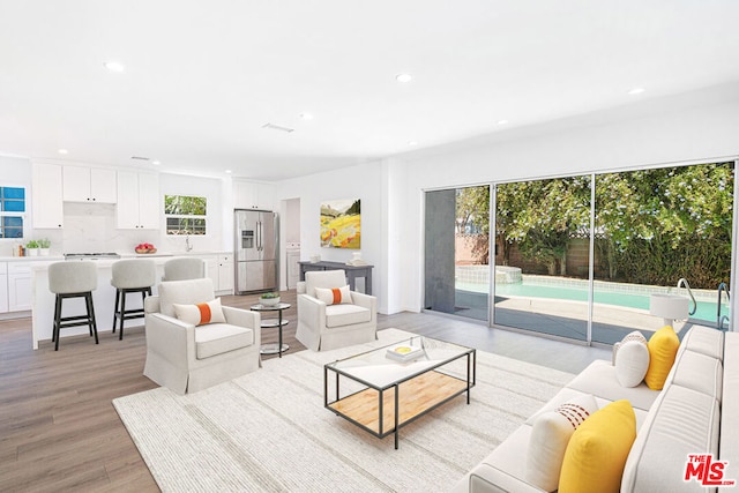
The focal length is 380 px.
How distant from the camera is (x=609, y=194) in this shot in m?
4.30

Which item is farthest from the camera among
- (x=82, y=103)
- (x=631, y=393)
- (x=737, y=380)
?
(x=82, y=103)

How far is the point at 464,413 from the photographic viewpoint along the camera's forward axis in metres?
2.72

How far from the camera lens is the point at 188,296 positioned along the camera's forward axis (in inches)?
138

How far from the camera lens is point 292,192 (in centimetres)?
805

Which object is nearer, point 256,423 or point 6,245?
point 256,423

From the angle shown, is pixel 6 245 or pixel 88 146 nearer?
pixel 88 146

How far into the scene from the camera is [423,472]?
207 cm

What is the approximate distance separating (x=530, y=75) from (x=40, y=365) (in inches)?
205

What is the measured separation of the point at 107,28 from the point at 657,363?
379 cm

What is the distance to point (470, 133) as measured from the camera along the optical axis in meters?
4.56

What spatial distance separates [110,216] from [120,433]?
18.9ft

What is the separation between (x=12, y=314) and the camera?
5.73 m

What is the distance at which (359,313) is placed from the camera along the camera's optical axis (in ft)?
14.1

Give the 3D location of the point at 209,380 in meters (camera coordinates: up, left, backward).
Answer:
(-1.12, 1.33, -3.13)

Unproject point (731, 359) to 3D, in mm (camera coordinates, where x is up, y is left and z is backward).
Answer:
(-588, -1881, -1951)

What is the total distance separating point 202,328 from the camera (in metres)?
3.37

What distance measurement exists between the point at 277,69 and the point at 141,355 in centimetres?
327

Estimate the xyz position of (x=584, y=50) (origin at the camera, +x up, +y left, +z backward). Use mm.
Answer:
(1310, -1437, -2506)

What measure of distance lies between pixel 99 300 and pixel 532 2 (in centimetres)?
552

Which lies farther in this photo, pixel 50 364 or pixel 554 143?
pixel 554 143

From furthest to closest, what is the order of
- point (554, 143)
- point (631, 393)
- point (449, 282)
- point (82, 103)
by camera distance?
point (449, 282) > point (554, 143) > point (82, 103) > point (631, 393)

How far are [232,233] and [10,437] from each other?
5905mm
